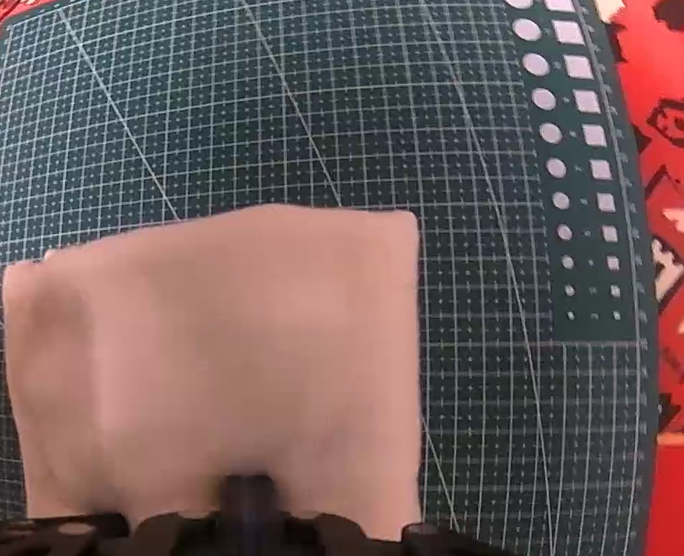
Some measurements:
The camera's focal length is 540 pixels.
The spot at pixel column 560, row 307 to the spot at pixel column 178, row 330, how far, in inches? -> 5.2 in
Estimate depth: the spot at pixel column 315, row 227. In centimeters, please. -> 16.1 cm
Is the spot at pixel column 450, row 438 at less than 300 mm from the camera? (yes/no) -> Yes
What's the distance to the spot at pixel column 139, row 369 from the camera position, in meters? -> 0.155 m
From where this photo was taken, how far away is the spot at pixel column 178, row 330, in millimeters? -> 156 mm
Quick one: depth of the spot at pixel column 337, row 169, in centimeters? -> 20.6 cm
